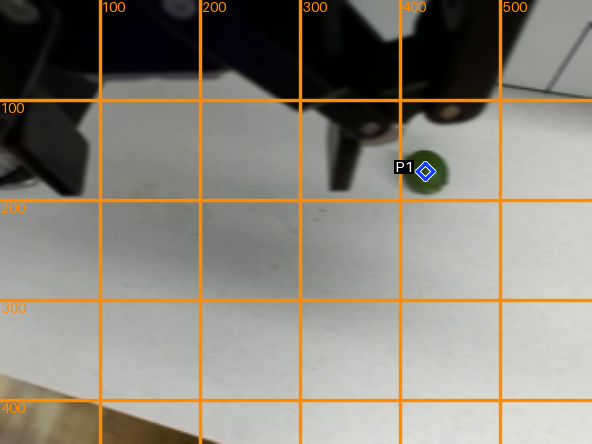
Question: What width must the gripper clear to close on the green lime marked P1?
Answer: 2.5 in

